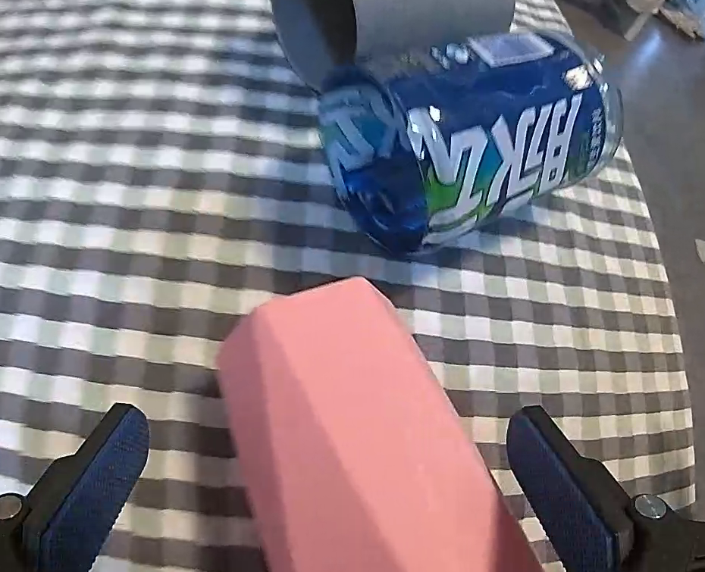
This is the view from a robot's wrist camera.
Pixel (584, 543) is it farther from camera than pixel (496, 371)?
nope
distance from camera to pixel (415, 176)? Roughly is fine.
approximately 5 inches
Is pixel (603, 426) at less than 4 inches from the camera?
nope
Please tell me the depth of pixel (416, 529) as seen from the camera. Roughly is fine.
approximately 3 inches
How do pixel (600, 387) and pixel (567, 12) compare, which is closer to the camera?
pixel (600, 387)
